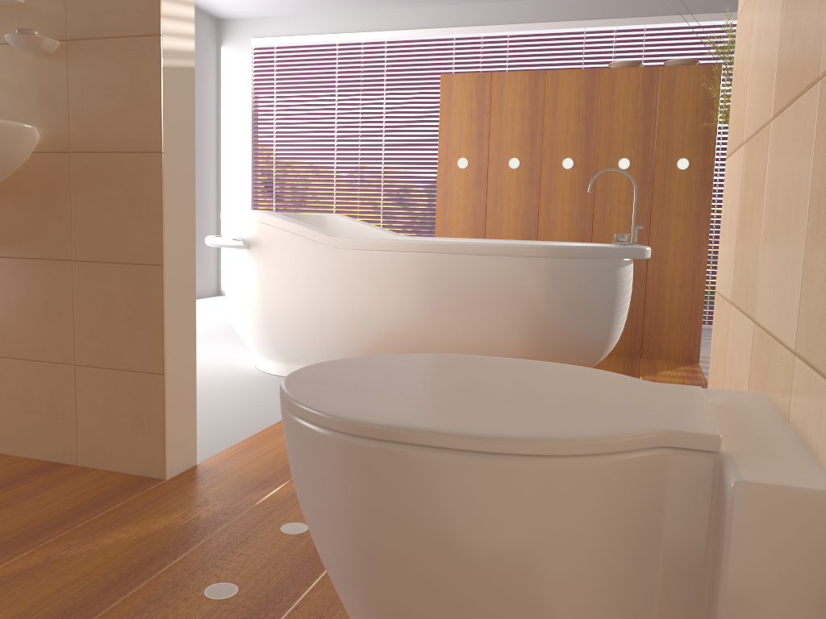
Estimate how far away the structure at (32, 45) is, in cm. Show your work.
Edges: (6, 40), (59, 43)
Physical size ≈ 12.8 cm
Size in pixels = √((59 − 6)² + (43 − 40)²) = 53 px
Focal length ≈ 720 px
Depth = focal length × physical size / size in pixels = 720 × 12.8 / 53 = 173.9 cm
